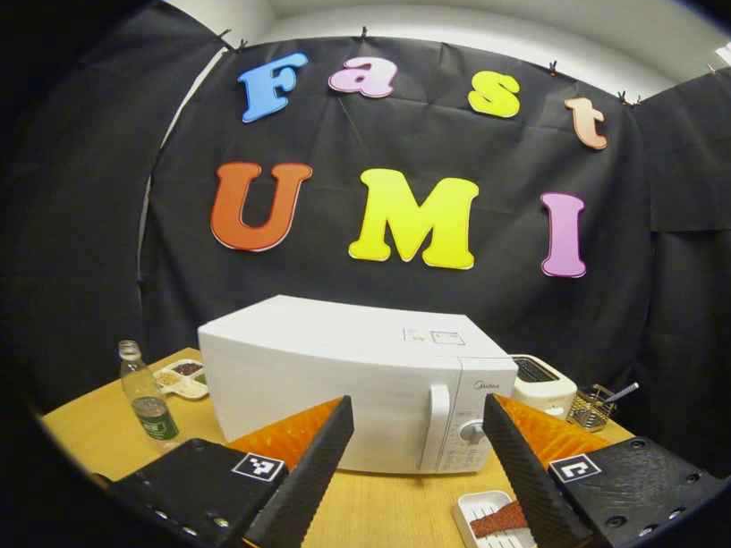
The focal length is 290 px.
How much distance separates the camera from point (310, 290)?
74.8 cm
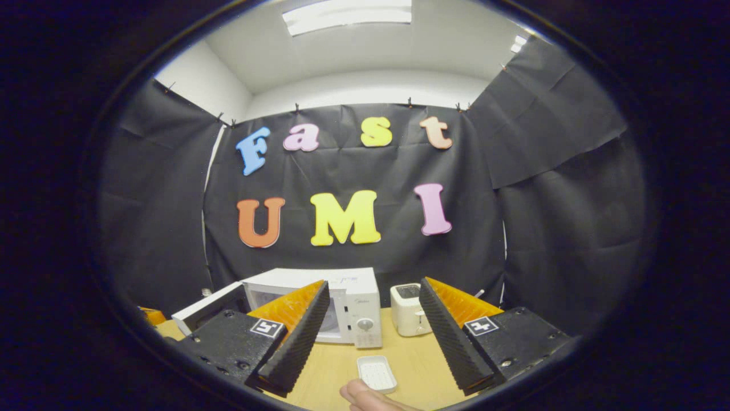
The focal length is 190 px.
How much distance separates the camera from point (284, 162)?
98.6 cm
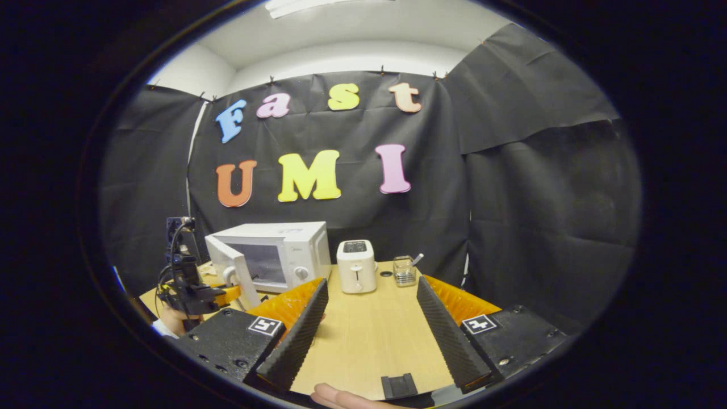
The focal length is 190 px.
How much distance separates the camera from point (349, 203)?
96.3 cm
